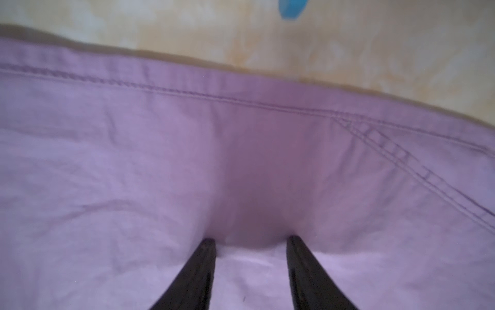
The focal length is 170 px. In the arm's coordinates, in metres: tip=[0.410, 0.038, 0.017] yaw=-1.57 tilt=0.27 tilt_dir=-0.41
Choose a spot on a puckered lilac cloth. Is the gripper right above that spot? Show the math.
Puckered lilac cloth: at (152, 155)
Going straight down, the gripper lands at: (248, 251)
Gap right in the picture ~ -0.047 m
Gap up in the picture ~ 0.051 m
Picture right, in the arm's axes = (cos(yaw), sin(yaw)) = (cos(-1.57), sin(-1.57)) = (0.001, -1.000)
Picture up, in the arm's axes = (-sin(yaw), cos(yaw)) = (1.000, 0.001)
Move = gap right * picture right + gap up * picture up = -0.047 * (0.001, -1.000) + 0.051 * (1.000, 0.001) = (0.051, 0.047) m
New position = tip + move = (0.410, 0.038) + (0.051, 0.047) = (0.461, 0.085) m
Length of the move = sqrt(0.051**2 + 0.047**2) = 0.069 m
Lined up (within 0.02 m)? 0.069 >= 0.02, so no
